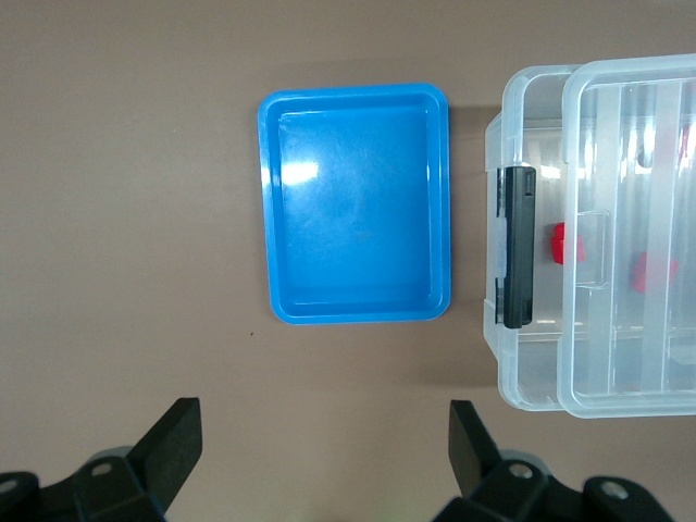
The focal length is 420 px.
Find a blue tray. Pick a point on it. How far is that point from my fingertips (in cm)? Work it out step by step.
Where the fingertips would meet: pixel (325, 425), depth: about 16.4 cm
Blue tray: pixel (356, 157), depth: about 61.7 cm
Forward = object depth - fingertip depth = 61.7 - 16.4 = 45.3 cm
Right of the fingertips: about 1.7 cm
Down from the fingertips: about -22.1 cm
Total distance = sqrt(forward^2 + right^2 + down^2) = sqrt(45.3^2 + 1.7^2 + (-22.1)^2) = 50.4 cm
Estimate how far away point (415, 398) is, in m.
0.672
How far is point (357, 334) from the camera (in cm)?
65.8
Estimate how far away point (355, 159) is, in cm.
61.8
